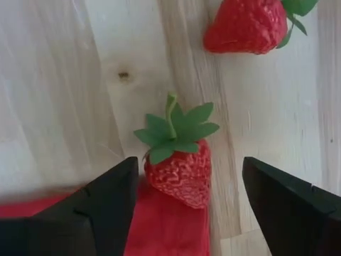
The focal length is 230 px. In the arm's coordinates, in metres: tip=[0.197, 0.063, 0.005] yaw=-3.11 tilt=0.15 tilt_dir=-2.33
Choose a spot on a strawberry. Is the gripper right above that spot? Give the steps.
Strawberry: at (179, 167)
Spot straight below the gripper: (197, 166)
Gap right in the picture: about -0.008 m
Gap up in the picture: about 0.002 m
Picture right, in the arm's axes = (cos(yaw), sin(yaw)) = (cos(-3.11), sin(-3.11)) = (-1.000, -0.032)
Picture up, in the arm's axes = (-sin(yaw), cos(yaw)) = (0.032, -1.000)
Move = gap right * picture right + gap up * picture up = -0.008 * (-1.000, -0.032) + 0.002 * (0.032, -1.000) = (0.008, -0.002) m
Target = tip + move = (0.197, 0.063) + (0.008, -0.002) = (0.205, 0.061) m
Distance to move = sqrt(0.008^2 + (-0.002)^2) = 0.008 m
Lined up (within 0.02 m)? 0.008 < 0.02, so yes
